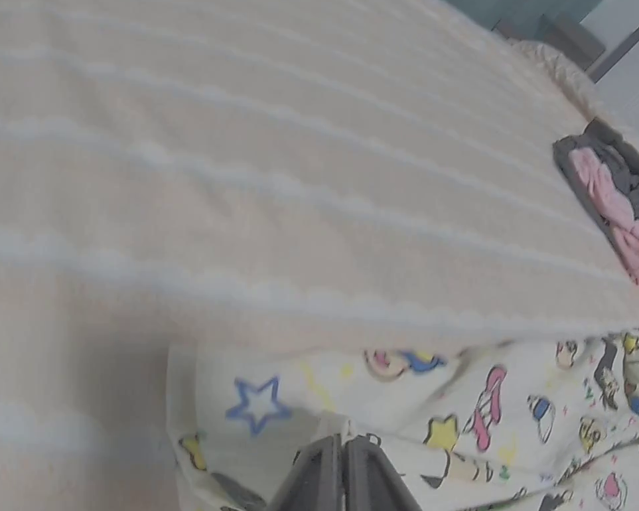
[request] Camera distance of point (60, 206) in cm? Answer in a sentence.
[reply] Looking through the camera, point (60, 206) is about 15.3 cm away.
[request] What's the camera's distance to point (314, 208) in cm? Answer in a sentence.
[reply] The distance between the lens and point (314, 208) is 22.2 cm.
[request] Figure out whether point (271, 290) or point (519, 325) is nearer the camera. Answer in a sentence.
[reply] Between point (519, 325) and point (271, 290), the lens is nearest to point (271, 290).
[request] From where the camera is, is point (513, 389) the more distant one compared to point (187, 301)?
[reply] Yes
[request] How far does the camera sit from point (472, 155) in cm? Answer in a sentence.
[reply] The range from the camera to point (472, 155) is 36.2 cm.
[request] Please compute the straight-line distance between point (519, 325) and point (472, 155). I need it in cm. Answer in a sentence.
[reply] The distance separating point (519, 325) and point (472, 155) is roughly 20.6 cm.
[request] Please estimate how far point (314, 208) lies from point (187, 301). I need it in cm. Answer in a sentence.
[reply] Going straight from point (314, 208) to point (187, 301) covers 10.1 cm.
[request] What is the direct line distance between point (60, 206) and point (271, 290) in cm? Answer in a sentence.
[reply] Point (60, 206) and point (271, 290) sit about 11.9 cm from each other.
